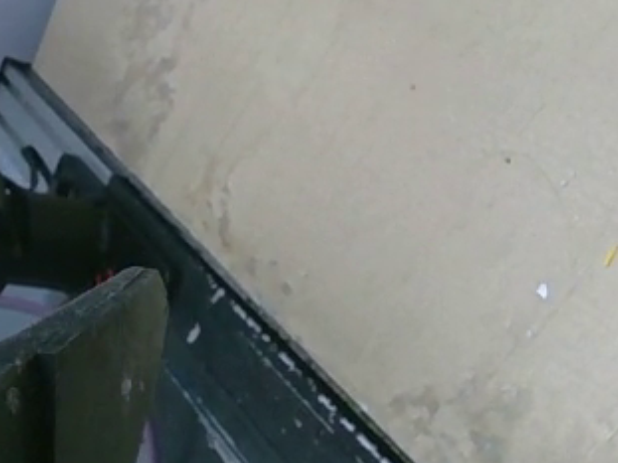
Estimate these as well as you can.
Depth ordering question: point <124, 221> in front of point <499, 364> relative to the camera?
no
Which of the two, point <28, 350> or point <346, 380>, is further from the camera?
point <346, 380>
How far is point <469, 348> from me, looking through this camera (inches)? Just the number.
14.3
